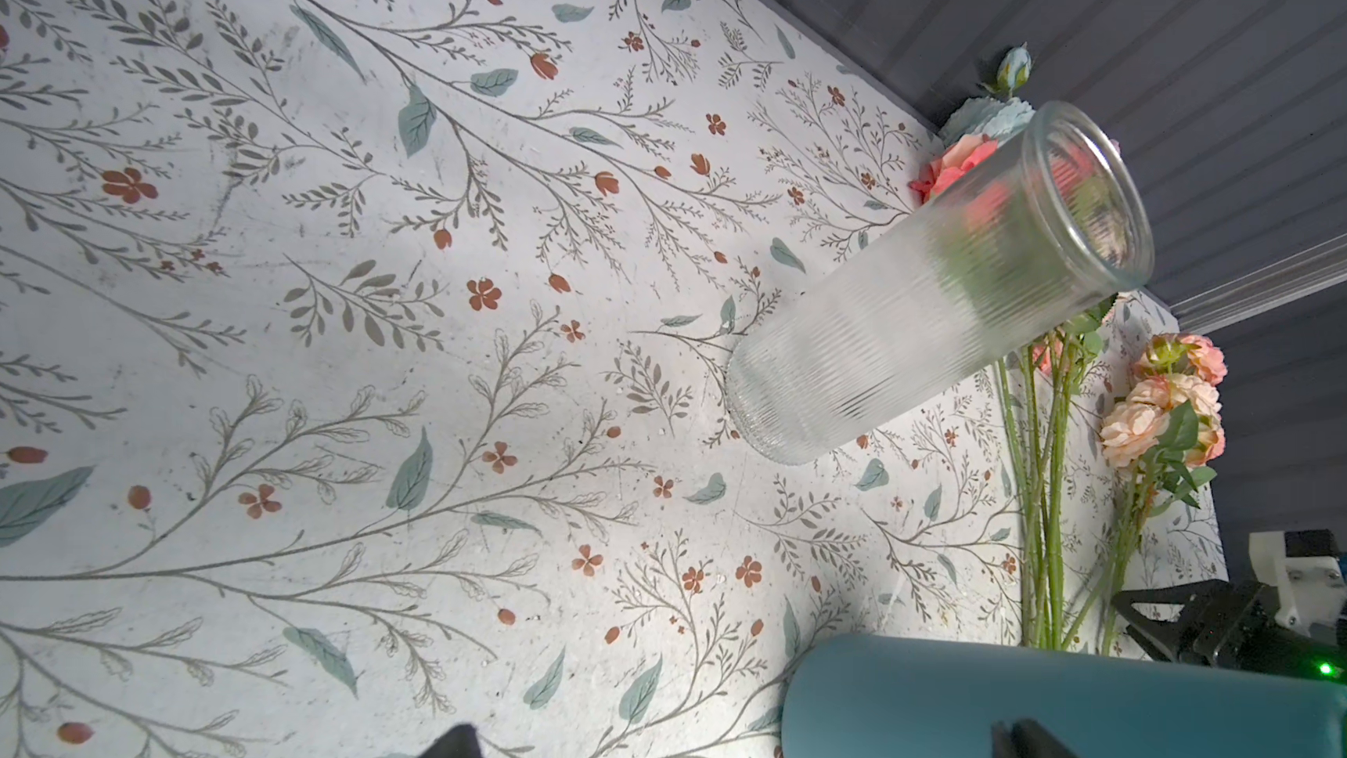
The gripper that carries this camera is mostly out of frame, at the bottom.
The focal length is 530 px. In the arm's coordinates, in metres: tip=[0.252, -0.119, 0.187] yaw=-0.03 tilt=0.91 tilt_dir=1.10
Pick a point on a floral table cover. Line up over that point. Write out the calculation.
Floral table cover: pixel (398, 236)
Spot straight below the gripper: (545, 690)
Error right in the picture ≈ -0.091 m
Error up in the picture ≈ 0.190 m
Picture right, in the arm's axes = (cos(yaw), sin(yaw)) = (cos(-0.03), sin(-0.03)) = (1.000, -0.030)
Picture up, in the arm's axes = (-sin(yaw), cos(yaw)) = (0.030, 1.000)
Move = error right × picture right + error up × picture up = -0.091 × (1.000, -0.030) + 0.190 × (0.030, 1.000) = (-0.085, 0.193) m
Goal = tip + move = (0.252, -0.119) + (-0.085, 0.193) = (0.167, 0.074) m
Distance to move = √((-0.085)² + 0.193²) = 0.211 m
Lined up already (within 0.02 m)? 0.211 ≥ 0.02, so no
